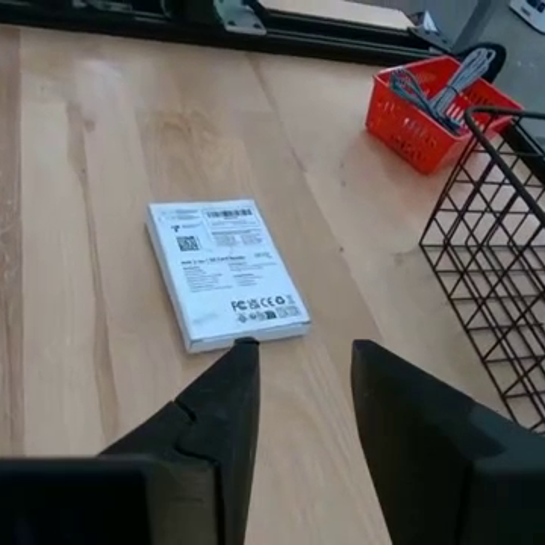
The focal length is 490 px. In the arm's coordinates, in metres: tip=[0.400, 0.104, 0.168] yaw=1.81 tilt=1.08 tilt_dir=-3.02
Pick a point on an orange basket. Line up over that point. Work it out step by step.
Orange basket: at (400, 123)
Where the gripper would land: (195, 542)
Gap right in the picture ~ 0.169 m
Gap up in the picture ~ 0.380 m
Picture right, in the arm's axes = (cos(yaw), sin(yaw)) = (cos(1.81), sin(1.81)) = (-0.237, 0.972)
Picture up, in the arm's axes = (-sin(yaw), cos(yaw)) = (-0.972, -0.237)
Move = gap right * picture right + gap up * picture up = 0.169 * (-0.237, 0.972) + 0.380 * (-0.972, -0.237) = (-0.409, 0.074) m
Target = tip + move = (0.400, 0.104) + (-0.409, 0.074) = (-0.009, 0.178) m
Length of the move = sqrt((-0.409)**2 + 0.074**2) = 0.416 m
Lined up before the move (within 0.02 m)? 0.416 >= 0.02, so no
